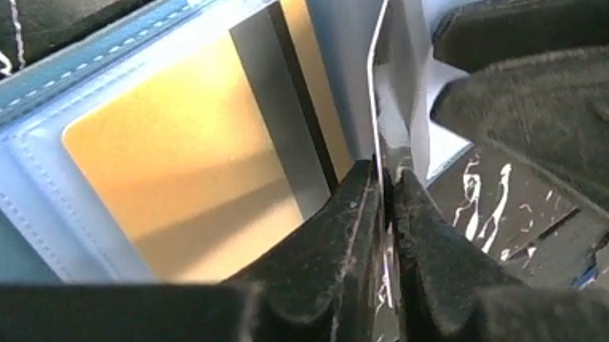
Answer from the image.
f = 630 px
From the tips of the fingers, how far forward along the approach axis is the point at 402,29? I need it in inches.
About 0.8 inches.
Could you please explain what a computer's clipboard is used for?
It temporarily holds copied or cut content so that it can be pasted somewhere else.
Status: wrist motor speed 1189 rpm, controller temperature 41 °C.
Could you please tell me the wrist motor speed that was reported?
The reported wrist motor speed is 1189 rpm.
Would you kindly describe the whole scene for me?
A blue holder with a gold, dark-striped card in it lies open on a shiny black surface. Dark gripper fingers reach in from the bottom and appear to be pinching a thin, pale, upright sheet. Another dark, ridged object is at the upper right.
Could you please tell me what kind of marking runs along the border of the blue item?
A line of pale stitching
